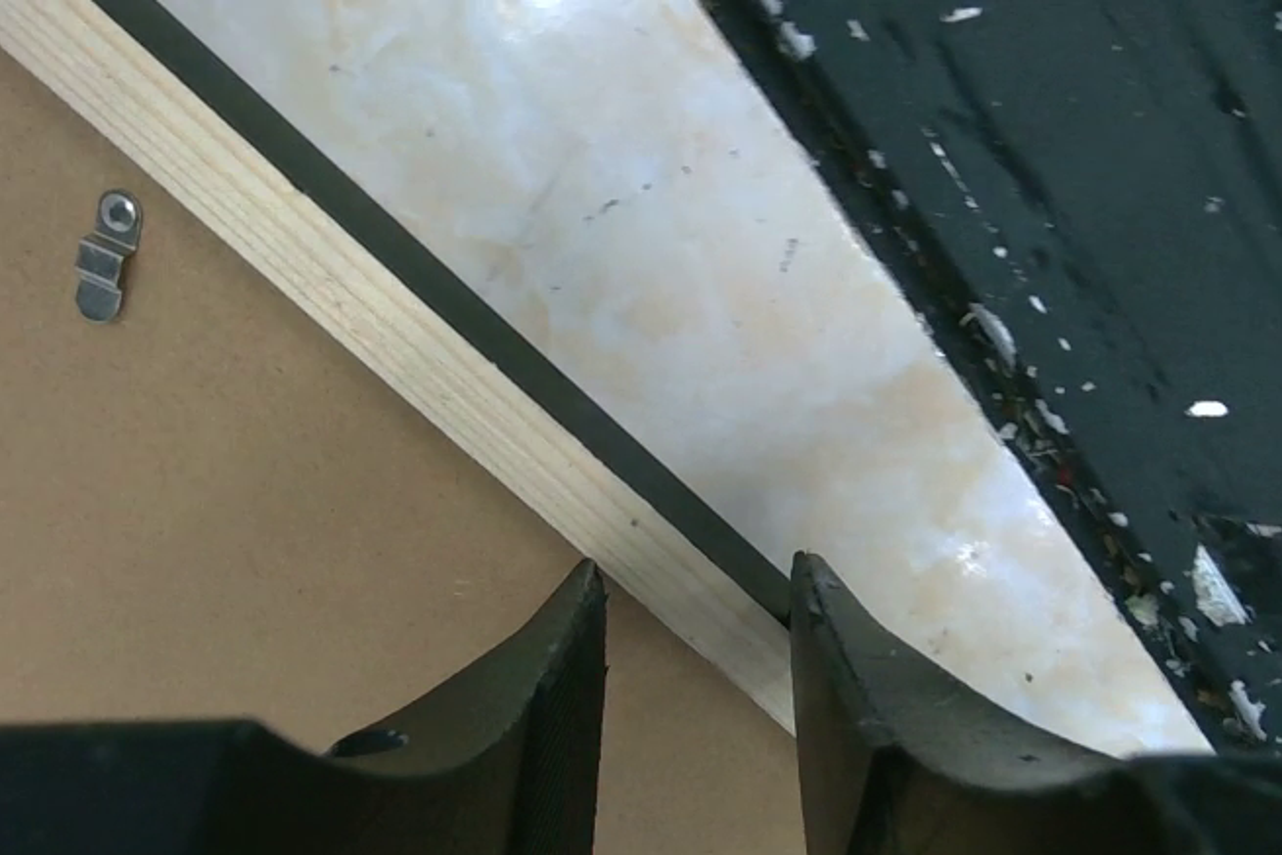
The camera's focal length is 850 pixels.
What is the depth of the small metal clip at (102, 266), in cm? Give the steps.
Physical size ≈ 2.3 cm
Opposite edges: (88, 317), (123, 191)
Apparent size = √((123 − 88)² + (317 − 191)²) = 131 px
Distance from the camera = focal length × physical size ÷ apparent size = 850 × 2.3 ÷ 131 = 14.9 cm
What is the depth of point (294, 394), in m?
0.150
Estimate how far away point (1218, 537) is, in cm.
15.3
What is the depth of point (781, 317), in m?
0.148
